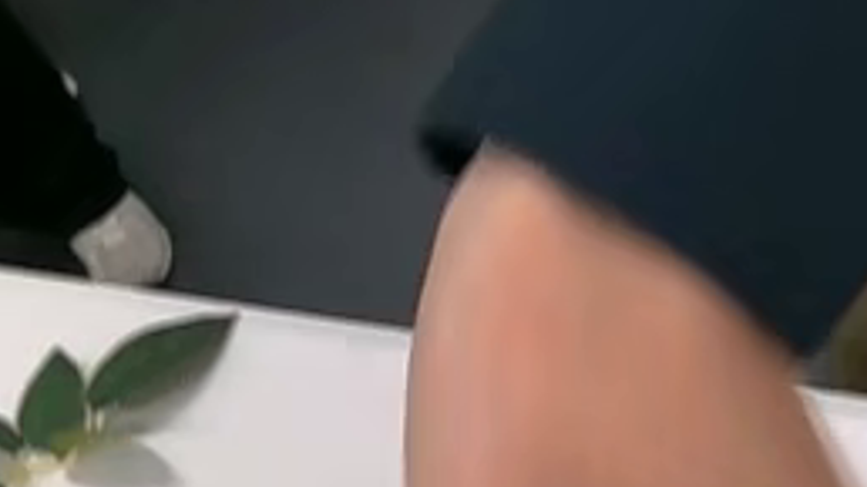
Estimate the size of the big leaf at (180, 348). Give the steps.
Physical size ≈ 7.2 cm
Edge pixels: (88, 395), (232, 323)
Size in the image = √((232 - 88)² + (395 - 323)²) = 161 px
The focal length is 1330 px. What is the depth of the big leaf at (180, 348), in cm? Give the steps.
Depth = focal length · physical size / size in the image = 1330 · 7.2 / 161 = 59.5 cm
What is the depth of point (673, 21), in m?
0.184
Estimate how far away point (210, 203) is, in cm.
176.5
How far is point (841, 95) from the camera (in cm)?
18.8
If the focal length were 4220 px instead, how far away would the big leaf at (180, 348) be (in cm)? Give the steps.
Depth = focal length · physical size / size in the image = 4220 · 7.2 / 161 = 188.7 cm
